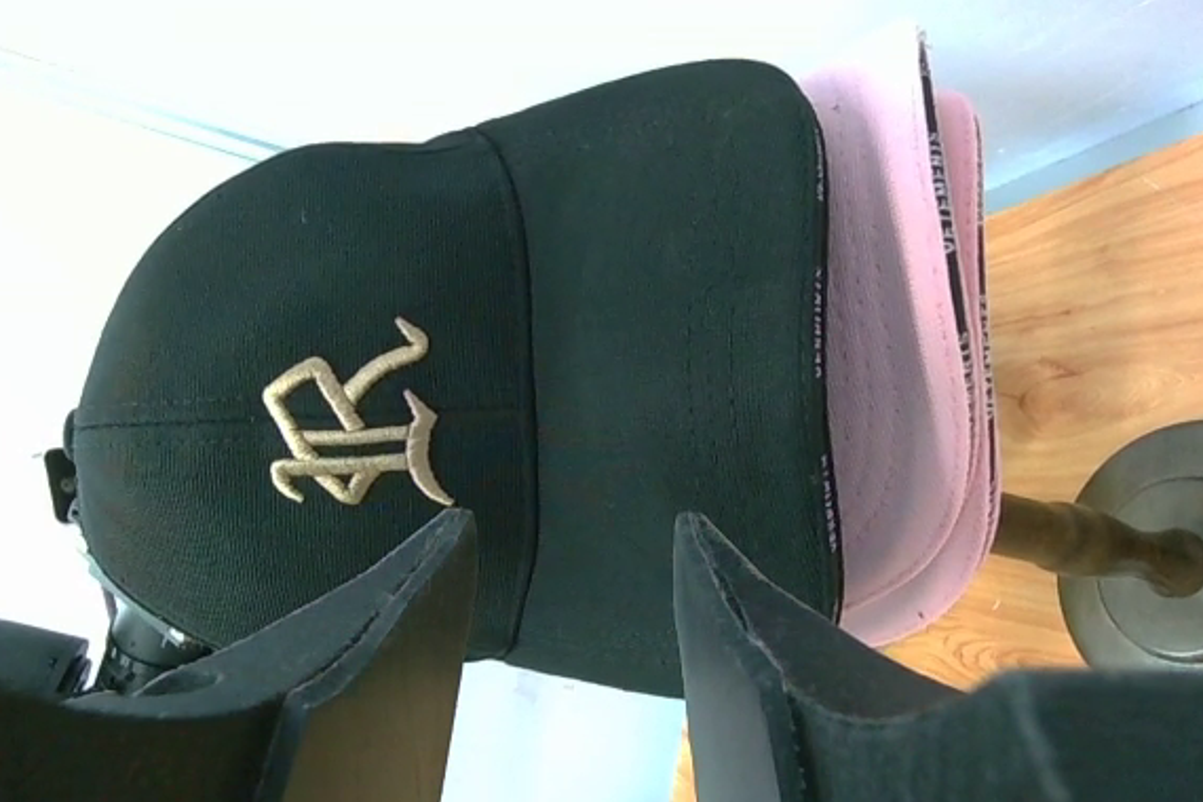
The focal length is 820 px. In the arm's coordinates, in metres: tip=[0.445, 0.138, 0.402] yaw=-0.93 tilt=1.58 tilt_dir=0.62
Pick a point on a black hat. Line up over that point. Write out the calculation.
Black hat: at (537, 319)
Spot straight below the gripper: right of the image
Offset right in the image ≈ -0.009 m
Offset up in the image ≈ 0.064 m
Image right, in the arm's axes = (cos(yaw), sin(yaw)) = (cos(-0.93), sin(-0.93)) = (0.598, -0.802)
Image up, in the arm's axes = (-sin(yaw), cos(yaw)) = (0.802, 0.598)
Move = offset right * image right + offset up * image up = -0.009 * (0.598, -0.802) + 0.064 * (0.802, 0.598) = (0.046, 0.045) m
Target = tip + move = (0.445, 0.138) + (0.046, 0.045) = (0.491, 0.183) m
Length of the move = sqrt(0.046^2 + 0.045^2) = 0.064 m
Lined up before the move (within 0.02 m)? 0.064 >= 0.02, so no
